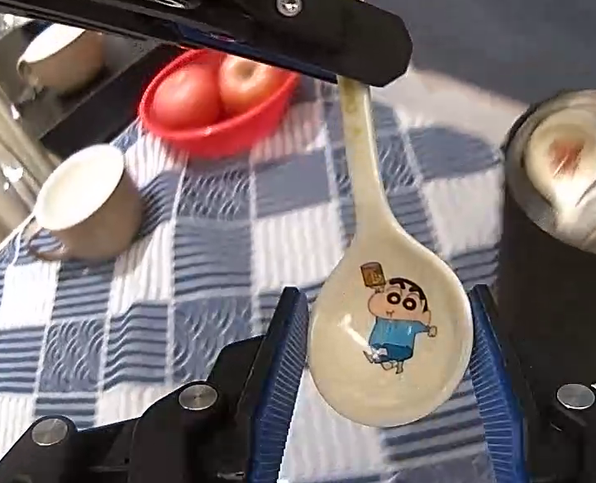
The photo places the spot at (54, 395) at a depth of 0.38 m.
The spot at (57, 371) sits 0.40 m from the camera.
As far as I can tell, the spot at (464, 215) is 0.39 m from the camera.
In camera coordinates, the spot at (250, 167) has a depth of 0.49 m.
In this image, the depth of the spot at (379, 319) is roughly 0.12 m.
